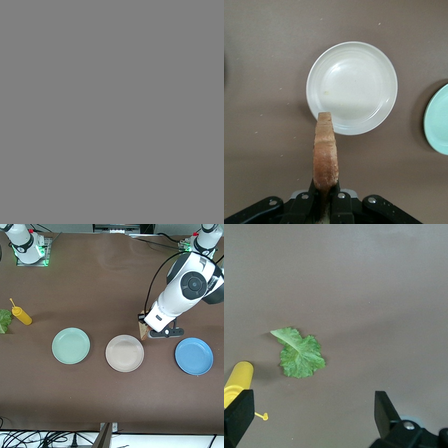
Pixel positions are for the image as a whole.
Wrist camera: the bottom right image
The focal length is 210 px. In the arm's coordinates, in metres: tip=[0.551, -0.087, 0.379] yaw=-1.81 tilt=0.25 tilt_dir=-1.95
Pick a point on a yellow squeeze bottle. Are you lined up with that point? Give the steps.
Yellow squeeze bottle: at (237, 384)
Going straight down, the gripper lands at: (287, 322)
Gap right in the picture: about -0.110 m
Gap up in the picture: about -0.099 m
Picture right, in the arm's axes = (cos(yaw), sin(yaw)) = (cos(-1.81), sin(-1.81)) = (-0.237, -0.972)
Picture up, in the arm's axes = (-sin(yaw), cos(yaw)) = (0.972, -0.237)
Move = gap right * picture right + gap up * picture up = -0.110 * (-0.237, -0.972) + (-0.099) * (0.972, -0.237) = (-0.070, 0.130) m
New position = tip + move = (0.551, -0.087) + (-0.070, 0.130) = (0.481, 0.043) m
Distance to move = sqrt((-0.070)^2 + 0.130^2) = 0.148 m
Lined up (within 0.02 m)? 0.148 >= 0.02, so no
